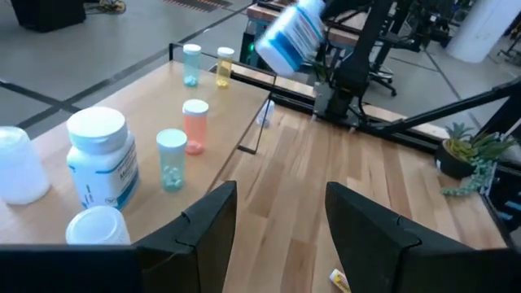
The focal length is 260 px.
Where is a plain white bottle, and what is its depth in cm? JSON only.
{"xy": [24, 181], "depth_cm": 20.9}
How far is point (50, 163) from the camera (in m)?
0.26
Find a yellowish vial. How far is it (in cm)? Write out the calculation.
Location: (225, 52)
Opposite edges: (223, 87), (226, 47)
Apparent size = √((226 − 223)² + (87 − 47)²) = 40 px
True size ≈ 6.5 cm
Distance from the camera = focal length × true size / apparent size = 260 × 6.5 / 40 = 42.2 cm
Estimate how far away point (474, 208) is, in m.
0.56
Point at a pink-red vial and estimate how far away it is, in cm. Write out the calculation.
Location: (194, 106)
Opposite edges: (195, 99), (195, 154)
Apparent size = 154 − 99 = 55 px
True size ≈ 6.5 cm
Distance from the camera = focal length × true size / apparent size = 260 × 6.5 / 55 = 30.7 cm
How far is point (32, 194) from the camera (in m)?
0.22
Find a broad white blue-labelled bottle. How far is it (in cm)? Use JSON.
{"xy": [290, 41], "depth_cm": 31.3}
